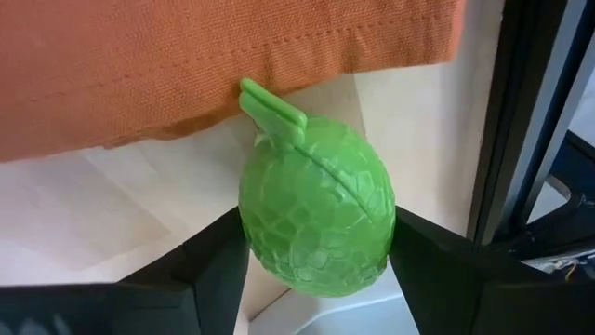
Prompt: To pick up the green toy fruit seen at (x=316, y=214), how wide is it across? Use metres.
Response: 0.043 metres

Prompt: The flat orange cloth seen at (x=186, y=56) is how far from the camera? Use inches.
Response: 2.7 inches

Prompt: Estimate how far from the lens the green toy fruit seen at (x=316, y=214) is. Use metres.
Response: 0.075 metres

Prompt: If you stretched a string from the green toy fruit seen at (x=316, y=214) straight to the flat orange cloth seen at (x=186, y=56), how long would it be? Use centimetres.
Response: 4.8 centimetres

